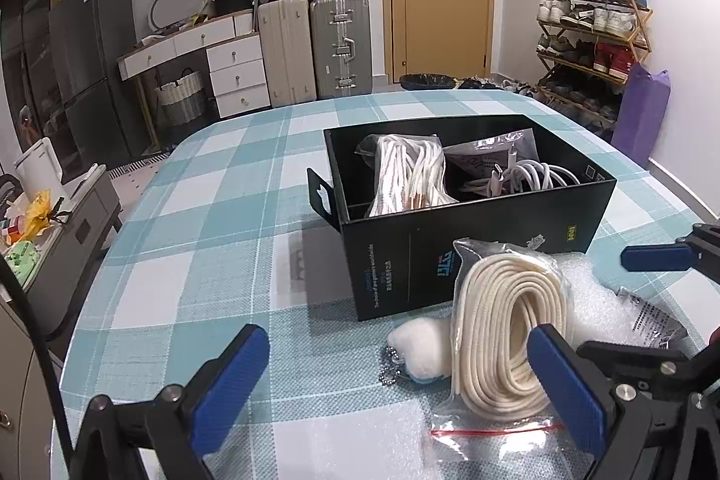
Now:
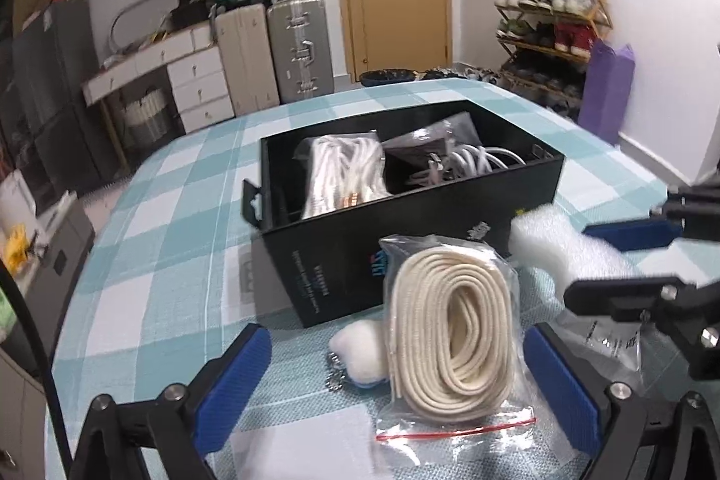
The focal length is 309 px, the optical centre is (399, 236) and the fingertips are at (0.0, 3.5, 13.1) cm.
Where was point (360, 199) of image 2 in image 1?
[427, 201]
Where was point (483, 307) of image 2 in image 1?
[543, 313]
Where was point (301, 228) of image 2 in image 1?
[375, 224]
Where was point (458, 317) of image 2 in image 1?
[518, 321]
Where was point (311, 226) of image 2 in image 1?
[386, 223]
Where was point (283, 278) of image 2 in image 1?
[351, 270]
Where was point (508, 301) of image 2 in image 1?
[564, 309]
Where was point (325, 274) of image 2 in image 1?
[392, 269]
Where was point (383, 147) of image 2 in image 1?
[444, 152]
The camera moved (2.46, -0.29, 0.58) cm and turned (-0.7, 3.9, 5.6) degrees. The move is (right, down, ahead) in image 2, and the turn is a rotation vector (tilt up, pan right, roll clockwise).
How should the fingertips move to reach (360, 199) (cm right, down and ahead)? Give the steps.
Match in image 1: (427, 201)
Lens distortion: small
With the camera's turn undone = (427, 201) rotated by (0.7, -3.9, -5.6) degrees = (402, 196)
Shift in x = 402 - 360 = 42 px
Pixels from centre = 402 - 399 = 3 px
Depth = (focal length * move right - pixels from centre * move ahead) / shift = (309 * 2.46 - 3 * 0.58) / 42 = (760.14 - 1.74) / 42 = 758.4 / 42 = 18.1 cm
Right of the camera = (x - centre x) * depth / focal length = (360 - 399) * 18.1 / 309 = -2.3 cm
Down from the camera = (y - centre y) * depth / focal length = (199 - 236) * 18.1 / 309 = -2.2 cm
Offset = (right, down, depth) - fingertips = (-2.3, -2.2, 18.1) - (0.0, 3.5, 13.1) = (-2.3, -5.7, 5.0) cm
Is that point where the fingertips would close? no
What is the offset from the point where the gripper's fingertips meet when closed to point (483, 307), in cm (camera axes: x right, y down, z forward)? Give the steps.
Match in image 1: (543, 313)
Lens distortion: too large to triangulate
Depth ≈ 12.6 cm
Right of the camera ≈ 3.6 cm
Down from the camera ≈ 3.0 cm
Offset = (right, down, depth) - fingertips = (3.6, 3.0, 12.6) - (0.0, 3.5, 13.1) = (3.6, -0.5, -0.5) cm
Is that point where the fingertips would close? maybe
